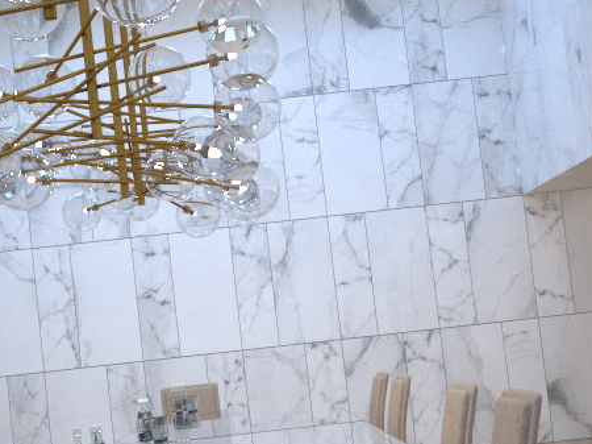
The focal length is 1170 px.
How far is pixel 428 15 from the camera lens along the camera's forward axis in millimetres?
12128

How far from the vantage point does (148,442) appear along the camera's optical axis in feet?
18.7

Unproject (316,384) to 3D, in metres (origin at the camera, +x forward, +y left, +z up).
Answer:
(11.66, -0.20, -1.62)

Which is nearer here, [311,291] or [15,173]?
[15,173]

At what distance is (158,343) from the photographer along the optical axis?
11.6 meters

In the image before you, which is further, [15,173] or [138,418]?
[138,418]

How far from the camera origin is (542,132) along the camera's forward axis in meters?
11.0

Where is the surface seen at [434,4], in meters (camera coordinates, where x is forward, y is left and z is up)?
(12.15, -1.41, 2.22)

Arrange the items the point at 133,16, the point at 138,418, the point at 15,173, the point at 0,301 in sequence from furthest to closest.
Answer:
1. the point at 0,301
2. the point at 138,418
3. the point at 15,173
4. the point at 133,16

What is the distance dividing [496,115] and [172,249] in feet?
11.7

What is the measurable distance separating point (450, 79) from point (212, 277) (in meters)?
3.16

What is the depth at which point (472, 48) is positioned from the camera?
12115 millimetres

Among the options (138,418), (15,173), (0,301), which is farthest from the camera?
(0,301)

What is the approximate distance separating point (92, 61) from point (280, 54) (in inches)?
290

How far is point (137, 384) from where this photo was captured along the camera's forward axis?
1157 centimetres

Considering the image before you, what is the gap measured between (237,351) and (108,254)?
1621 mm

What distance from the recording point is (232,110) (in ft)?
15.8

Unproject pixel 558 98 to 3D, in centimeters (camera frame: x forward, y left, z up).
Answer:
(1043, -230, 108)

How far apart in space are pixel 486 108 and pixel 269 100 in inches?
297

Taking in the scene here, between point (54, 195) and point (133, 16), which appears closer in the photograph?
point (133, 16)

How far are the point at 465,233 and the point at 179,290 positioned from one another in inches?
116

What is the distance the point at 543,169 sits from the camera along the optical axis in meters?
11.1

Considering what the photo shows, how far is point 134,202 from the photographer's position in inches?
287
